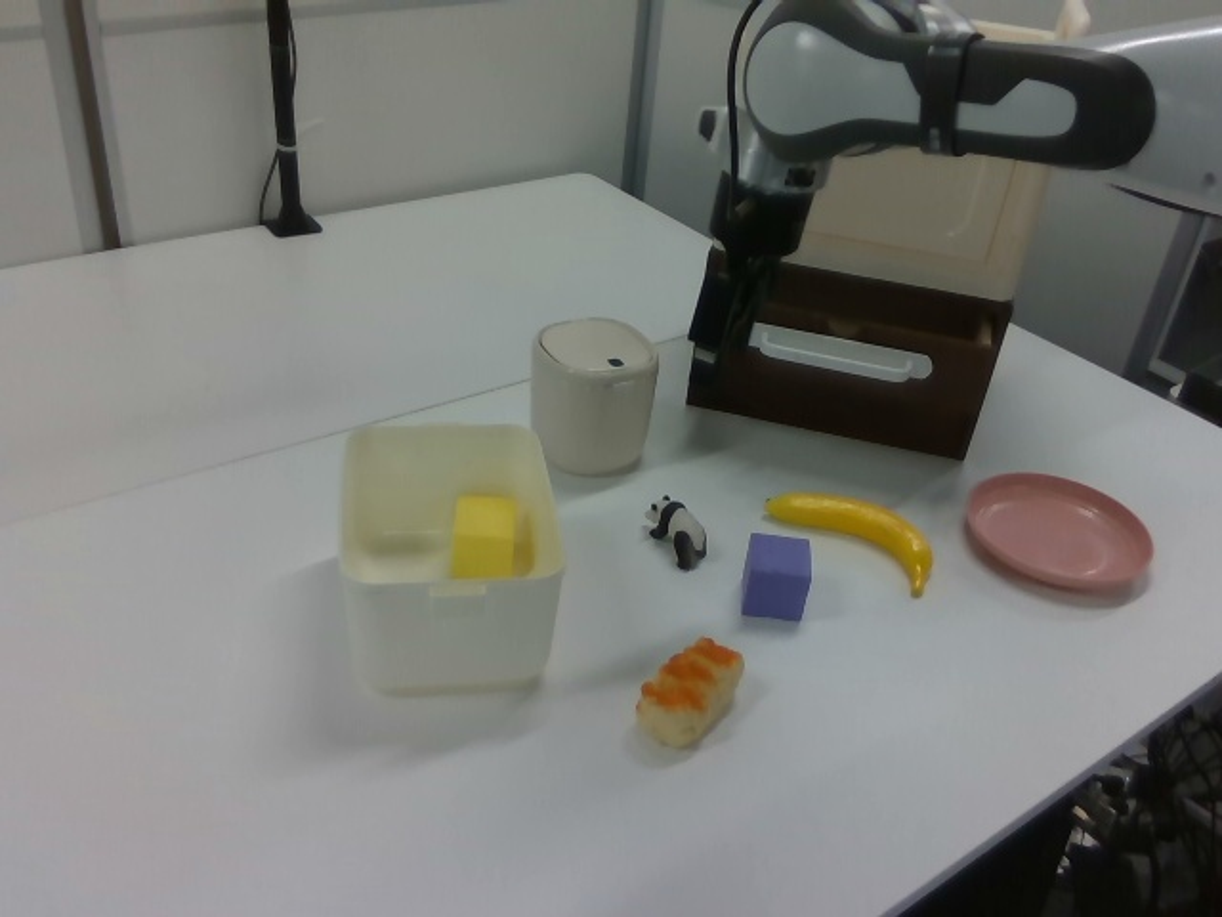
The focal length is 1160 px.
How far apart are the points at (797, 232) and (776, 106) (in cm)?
19.1
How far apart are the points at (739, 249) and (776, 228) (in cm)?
3.2
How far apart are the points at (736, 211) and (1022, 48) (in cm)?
28.6
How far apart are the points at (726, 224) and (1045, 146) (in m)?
0.305
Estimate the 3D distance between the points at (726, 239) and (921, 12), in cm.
21.9
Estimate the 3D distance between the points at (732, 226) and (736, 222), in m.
0.004
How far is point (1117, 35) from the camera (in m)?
0.628
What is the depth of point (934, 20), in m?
0.763
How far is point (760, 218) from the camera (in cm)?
88.6
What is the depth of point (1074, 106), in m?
0.618
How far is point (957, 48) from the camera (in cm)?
65.2
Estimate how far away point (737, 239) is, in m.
0.899
